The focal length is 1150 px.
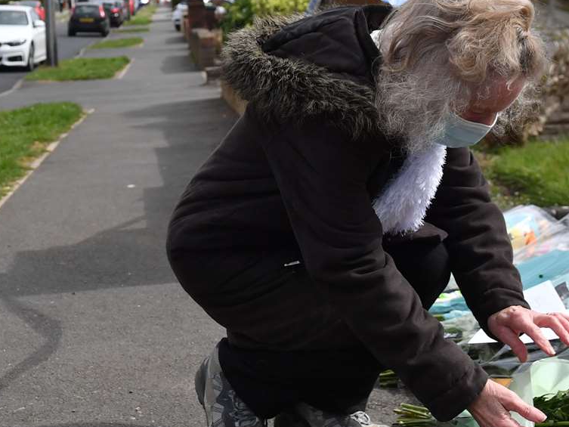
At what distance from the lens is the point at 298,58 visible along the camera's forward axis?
2.89 metres

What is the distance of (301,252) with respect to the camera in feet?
9.83

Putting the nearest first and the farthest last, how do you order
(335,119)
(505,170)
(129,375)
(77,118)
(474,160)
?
1. (335,119)
2. (474,160)
3. (129,375)
4. (505,170)
5. (77,118)

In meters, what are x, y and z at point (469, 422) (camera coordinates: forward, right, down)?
(3.40, 0.54, 0.61)

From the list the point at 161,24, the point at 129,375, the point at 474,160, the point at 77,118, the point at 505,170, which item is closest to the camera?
the point at 474,160

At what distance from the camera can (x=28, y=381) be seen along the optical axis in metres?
3.99

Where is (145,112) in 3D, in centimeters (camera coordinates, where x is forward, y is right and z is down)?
(1270, -154, -112)

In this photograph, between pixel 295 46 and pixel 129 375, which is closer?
pixel 295 46

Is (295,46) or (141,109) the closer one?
(295,46)

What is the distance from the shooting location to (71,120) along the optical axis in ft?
39.3

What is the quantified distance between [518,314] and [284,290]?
2.03 ft

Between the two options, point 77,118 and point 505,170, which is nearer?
point 505,170

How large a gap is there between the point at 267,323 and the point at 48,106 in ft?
34.1

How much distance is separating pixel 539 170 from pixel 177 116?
606cm

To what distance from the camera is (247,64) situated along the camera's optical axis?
2944 millimetres

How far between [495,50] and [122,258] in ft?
11.5

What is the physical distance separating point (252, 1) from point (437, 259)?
8.51 metres

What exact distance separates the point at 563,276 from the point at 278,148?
1695mm

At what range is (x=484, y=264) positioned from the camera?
3204 mm

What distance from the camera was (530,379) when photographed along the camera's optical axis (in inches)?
129

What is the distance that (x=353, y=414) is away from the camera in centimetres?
337

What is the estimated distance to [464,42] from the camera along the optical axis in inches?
102

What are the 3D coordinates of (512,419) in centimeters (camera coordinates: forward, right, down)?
(276, 54, 49)
